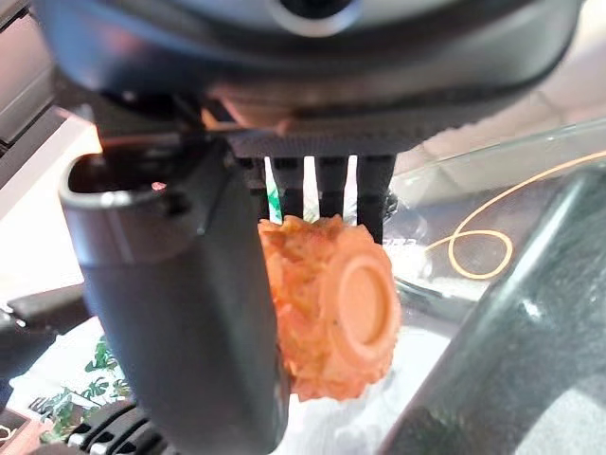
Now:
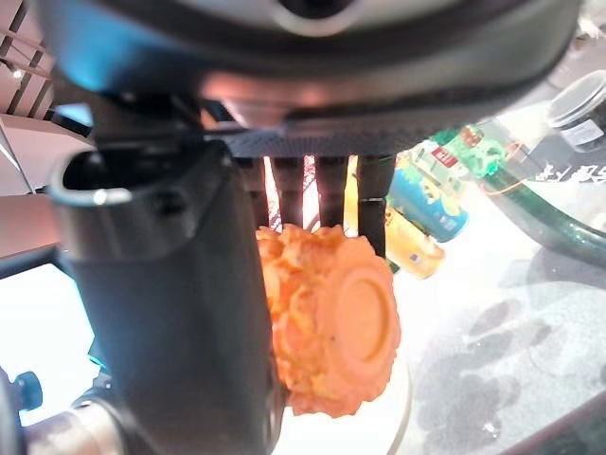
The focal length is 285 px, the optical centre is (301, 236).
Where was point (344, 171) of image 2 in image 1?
on the gripper
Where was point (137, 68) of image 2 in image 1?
on the gripper
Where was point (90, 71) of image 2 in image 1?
on the gripper
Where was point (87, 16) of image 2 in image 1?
on the gripper
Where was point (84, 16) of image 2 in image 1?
on the gripper
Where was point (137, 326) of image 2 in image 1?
moved
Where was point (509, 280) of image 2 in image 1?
hidden
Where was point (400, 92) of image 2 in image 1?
on the gripper
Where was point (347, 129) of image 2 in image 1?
on the gripper
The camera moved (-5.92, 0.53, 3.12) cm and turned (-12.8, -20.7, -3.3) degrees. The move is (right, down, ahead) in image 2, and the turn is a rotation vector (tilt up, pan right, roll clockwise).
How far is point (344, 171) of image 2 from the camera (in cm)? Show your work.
Match in image 1: it moves with the camera, so can't triangulate
Depth by eye: about 12.6 cm
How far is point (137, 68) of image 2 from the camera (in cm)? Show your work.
Match in image 1: it moves with the camera, so can't triangulate
Depth by eye: about 4.3 cm
